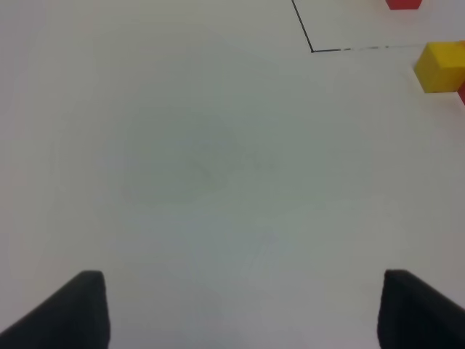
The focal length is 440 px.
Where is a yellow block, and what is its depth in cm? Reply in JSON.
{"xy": [439, 68], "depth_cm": 46.5}
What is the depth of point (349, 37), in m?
0.54
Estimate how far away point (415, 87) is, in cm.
49.9
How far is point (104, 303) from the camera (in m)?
0.12
